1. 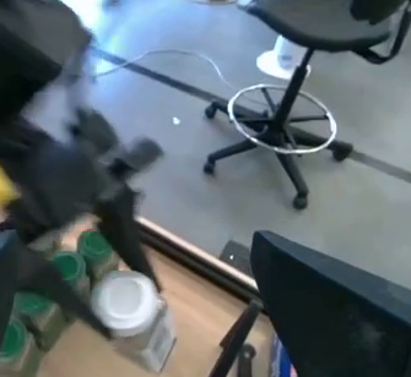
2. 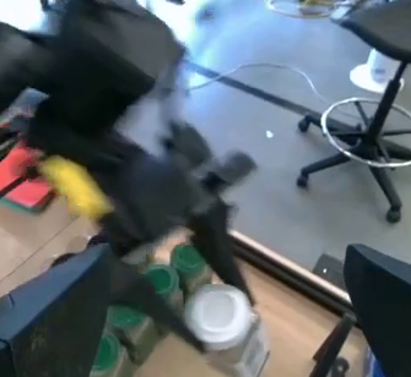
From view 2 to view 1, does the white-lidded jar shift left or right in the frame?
left
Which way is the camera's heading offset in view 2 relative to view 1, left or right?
left
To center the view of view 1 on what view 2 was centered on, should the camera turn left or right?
left
